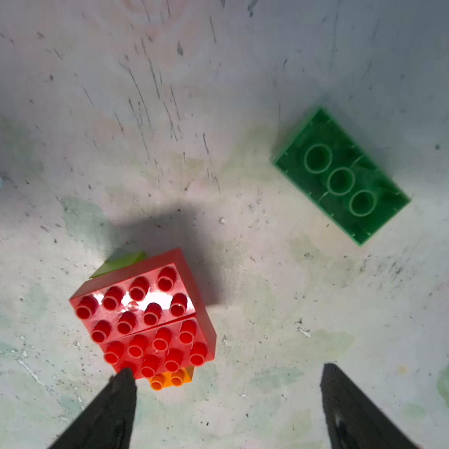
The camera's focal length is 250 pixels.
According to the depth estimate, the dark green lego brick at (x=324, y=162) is 13 centimeters from the camera.
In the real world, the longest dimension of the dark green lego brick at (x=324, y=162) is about 7 centimeters.
